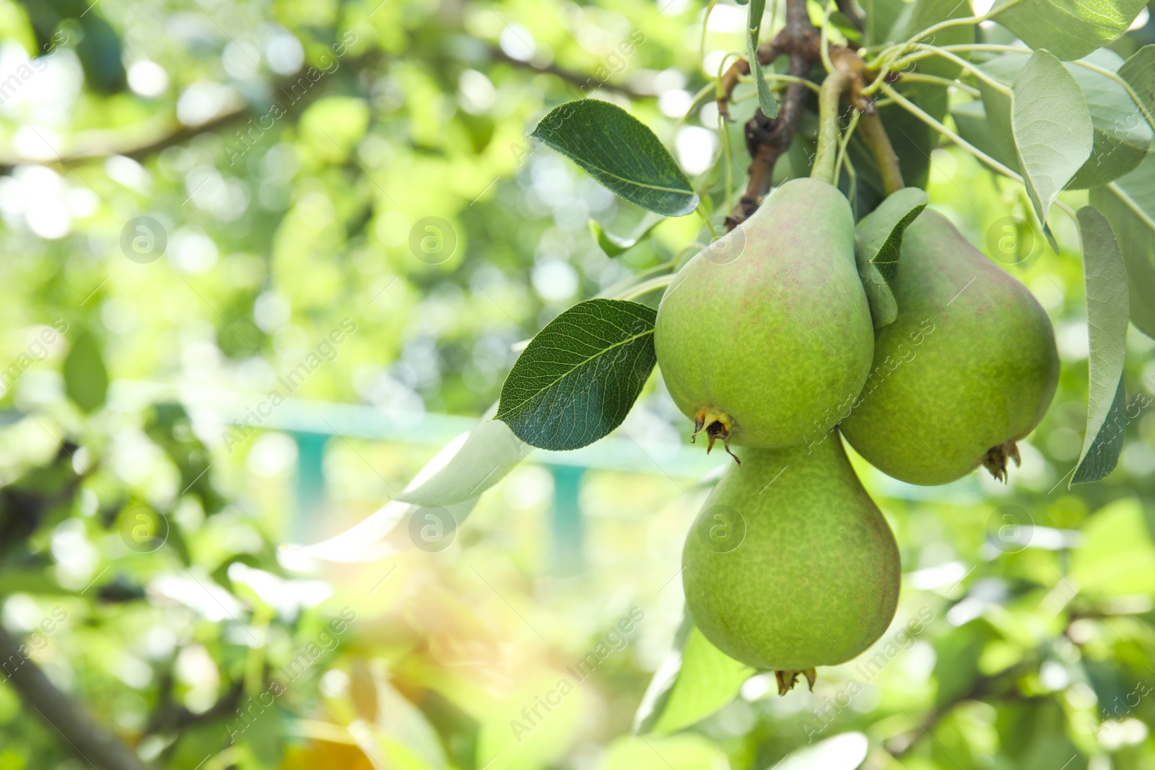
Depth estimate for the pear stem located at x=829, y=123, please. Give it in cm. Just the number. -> 40.3
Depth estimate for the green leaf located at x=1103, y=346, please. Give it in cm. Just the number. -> 34.5
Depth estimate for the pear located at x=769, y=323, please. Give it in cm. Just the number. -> 34.8
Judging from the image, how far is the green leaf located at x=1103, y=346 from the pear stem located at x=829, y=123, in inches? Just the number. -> 4.5
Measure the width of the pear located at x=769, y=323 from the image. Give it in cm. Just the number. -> 6.1
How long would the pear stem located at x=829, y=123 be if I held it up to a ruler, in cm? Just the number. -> 3.6
